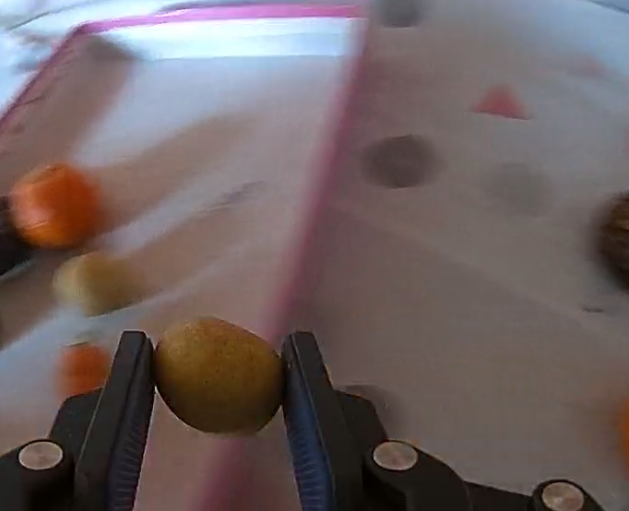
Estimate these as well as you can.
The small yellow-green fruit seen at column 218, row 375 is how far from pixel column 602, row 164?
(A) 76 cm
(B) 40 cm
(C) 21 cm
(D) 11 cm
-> C
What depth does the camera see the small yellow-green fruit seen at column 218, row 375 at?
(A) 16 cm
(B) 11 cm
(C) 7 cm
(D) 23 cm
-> B
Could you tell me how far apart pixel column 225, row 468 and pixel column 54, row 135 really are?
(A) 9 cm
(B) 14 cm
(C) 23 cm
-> C
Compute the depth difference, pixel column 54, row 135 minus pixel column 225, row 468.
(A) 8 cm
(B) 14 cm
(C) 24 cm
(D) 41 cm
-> B
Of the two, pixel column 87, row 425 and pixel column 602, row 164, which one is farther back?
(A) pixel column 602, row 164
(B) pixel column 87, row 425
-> A
